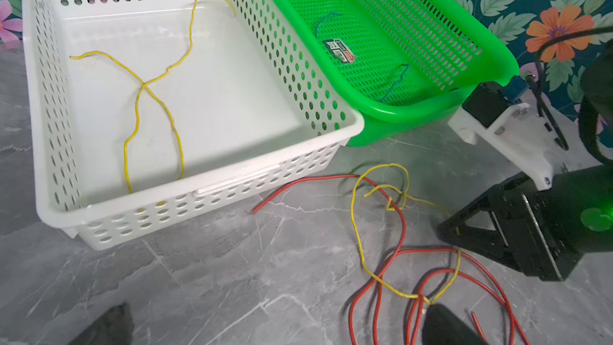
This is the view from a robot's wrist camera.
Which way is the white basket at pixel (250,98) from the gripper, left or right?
Left.

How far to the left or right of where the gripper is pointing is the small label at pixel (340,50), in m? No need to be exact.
0.09m to the right.

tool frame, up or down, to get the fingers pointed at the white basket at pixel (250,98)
Down.

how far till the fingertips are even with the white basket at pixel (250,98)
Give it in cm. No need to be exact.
30cm.

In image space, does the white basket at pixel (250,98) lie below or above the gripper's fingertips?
Above.

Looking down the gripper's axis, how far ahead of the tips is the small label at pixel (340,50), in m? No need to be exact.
0.43m.

